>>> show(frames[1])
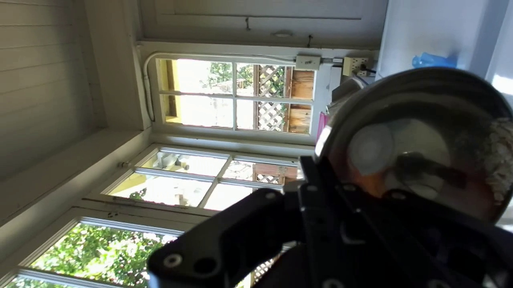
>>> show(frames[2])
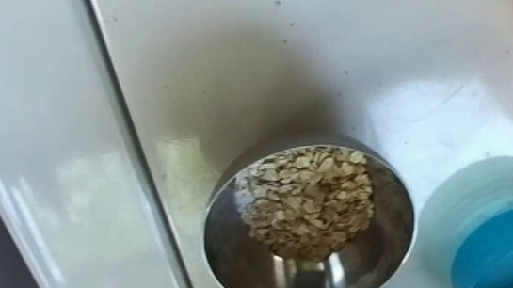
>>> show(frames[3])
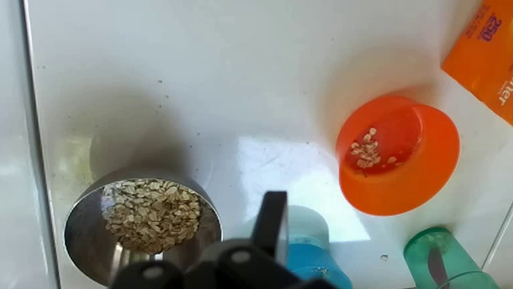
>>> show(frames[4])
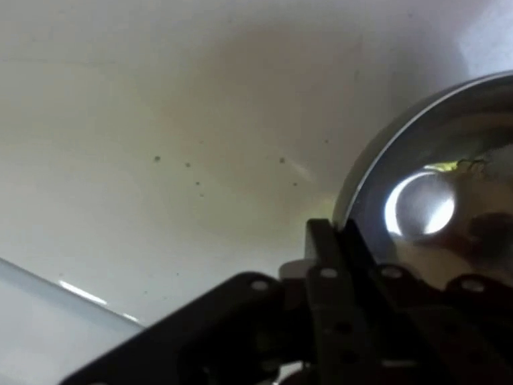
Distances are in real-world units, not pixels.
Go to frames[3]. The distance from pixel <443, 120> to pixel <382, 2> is 116 mm.
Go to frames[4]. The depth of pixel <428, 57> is 218 mm.
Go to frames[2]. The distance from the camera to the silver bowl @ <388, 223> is 407 mm.
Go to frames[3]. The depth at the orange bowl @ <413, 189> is 459 mm.
